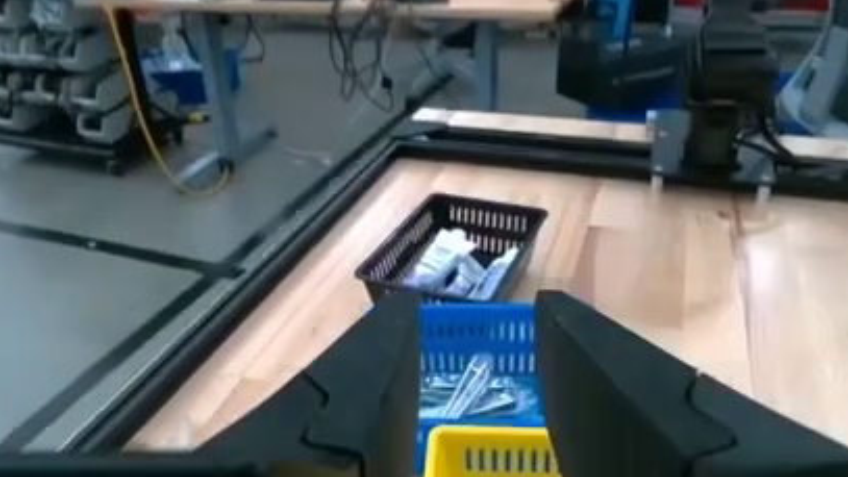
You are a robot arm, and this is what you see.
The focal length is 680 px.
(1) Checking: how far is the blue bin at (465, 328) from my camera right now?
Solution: ~47.4 cm
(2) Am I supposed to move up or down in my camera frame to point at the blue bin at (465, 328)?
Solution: down
